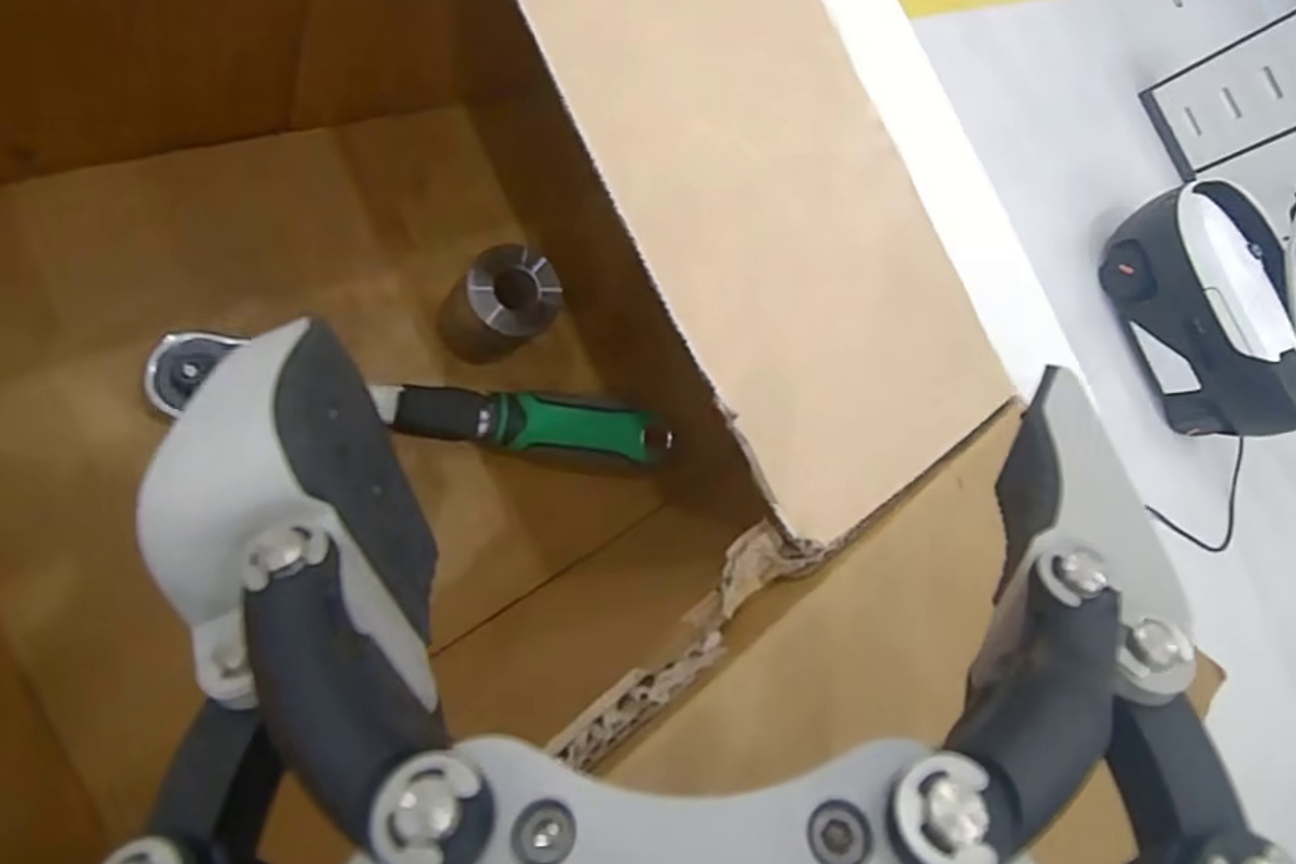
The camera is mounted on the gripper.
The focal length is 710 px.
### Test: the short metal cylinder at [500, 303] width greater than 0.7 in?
yes

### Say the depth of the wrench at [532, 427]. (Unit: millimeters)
295

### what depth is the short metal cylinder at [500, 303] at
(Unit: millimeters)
274

